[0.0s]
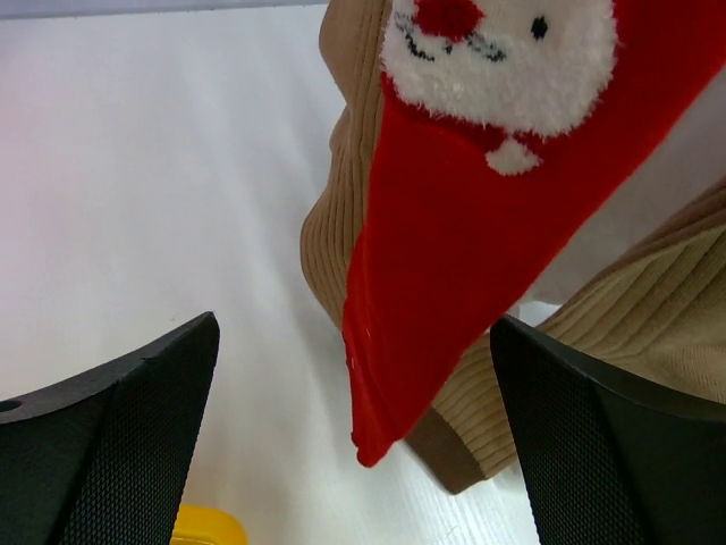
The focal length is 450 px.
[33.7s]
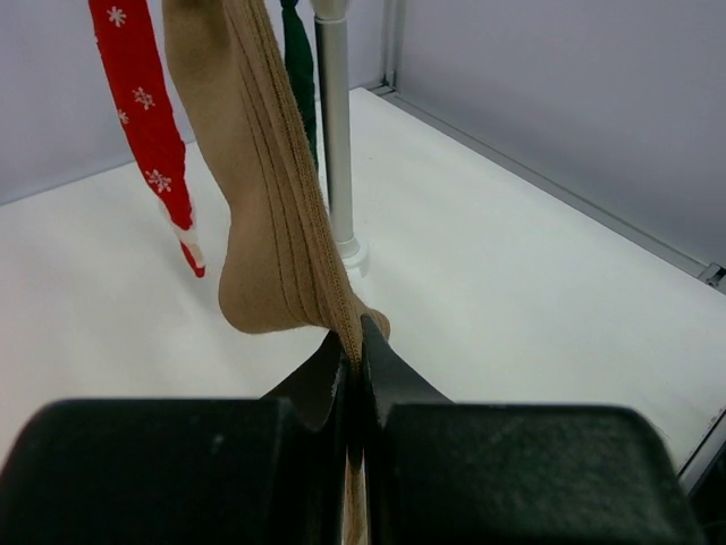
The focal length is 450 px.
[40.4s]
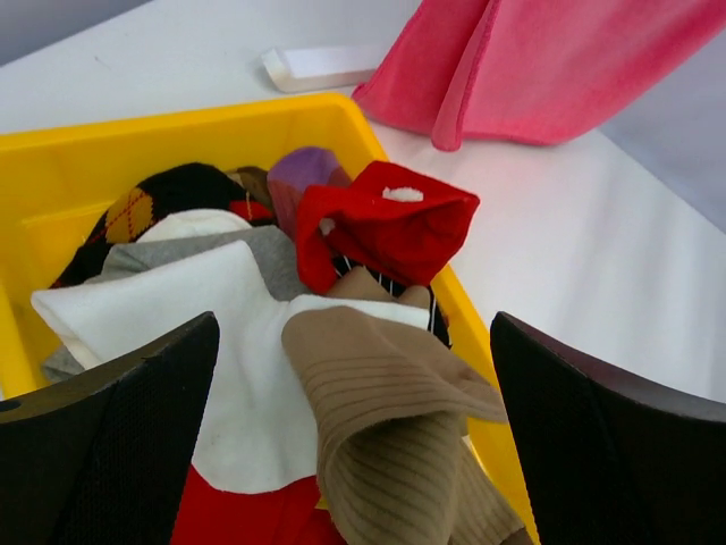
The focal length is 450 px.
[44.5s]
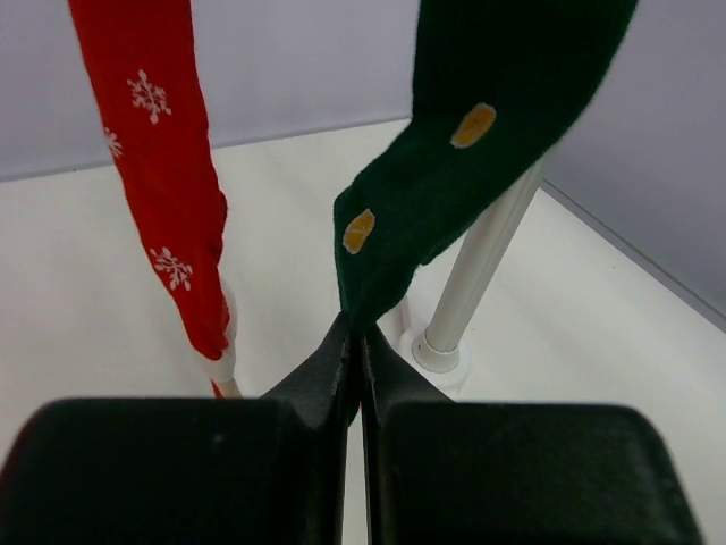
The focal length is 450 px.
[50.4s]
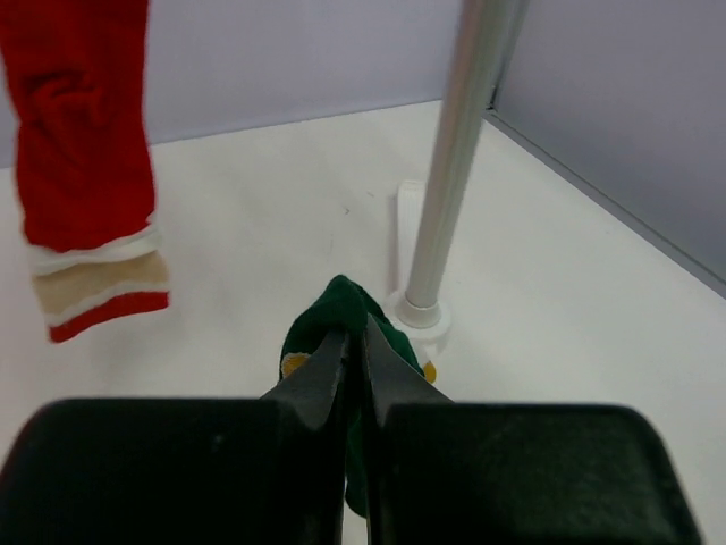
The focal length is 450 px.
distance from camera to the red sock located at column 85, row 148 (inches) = 7.4
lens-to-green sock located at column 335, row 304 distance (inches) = 5.2
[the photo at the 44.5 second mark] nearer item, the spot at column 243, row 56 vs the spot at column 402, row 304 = spot at column 402, row 304
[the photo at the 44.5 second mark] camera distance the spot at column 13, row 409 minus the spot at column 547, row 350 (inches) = -4.1
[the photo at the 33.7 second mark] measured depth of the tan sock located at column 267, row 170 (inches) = 4.7
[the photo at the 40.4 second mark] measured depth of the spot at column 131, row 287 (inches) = 7.9
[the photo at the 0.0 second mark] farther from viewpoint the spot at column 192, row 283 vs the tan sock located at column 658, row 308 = spot at column 192, row 283
